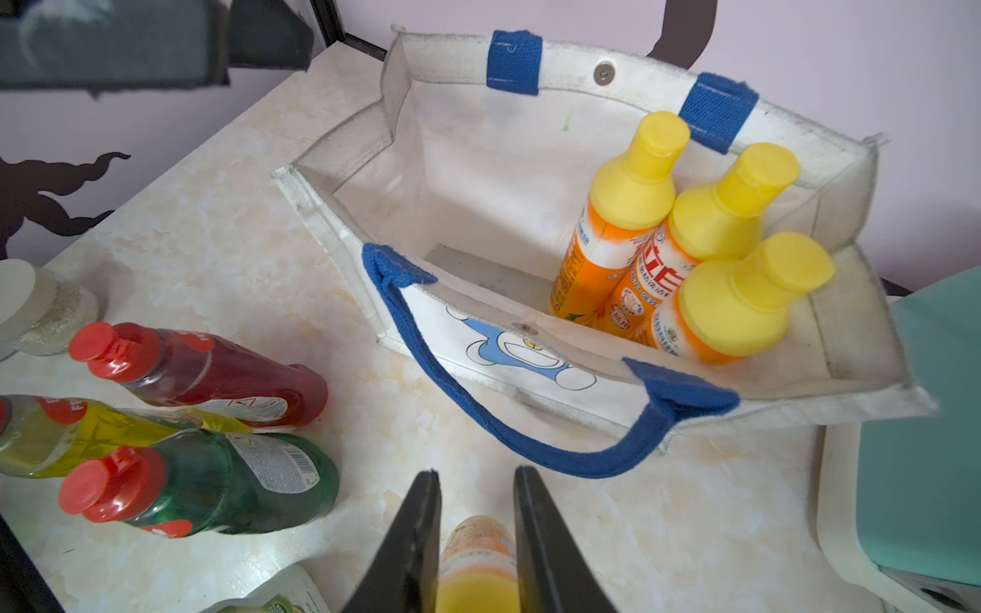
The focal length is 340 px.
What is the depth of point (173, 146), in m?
0.55
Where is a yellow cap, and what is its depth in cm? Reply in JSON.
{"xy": [764, 171], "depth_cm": 17.9}
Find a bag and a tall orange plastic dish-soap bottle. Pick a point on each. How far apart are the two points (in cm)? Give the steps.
Bag: at (437, 192), depth: about 36.0 cm
Tall orange plastic dish-soap bottle: at (631, 192), depth: about 22.0 cm
Gap across the image: about 14.6 cm
Depth gap = 36.0 - 22.0 = 14.0 cm
Distance = sqrt(gap across the image^2 + depth gap^2) = sqrt(14.6^2 + 14.0^2) = 20.2 cm
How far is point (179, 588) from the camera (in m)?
0.30
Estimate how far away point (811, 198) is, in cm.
20.2
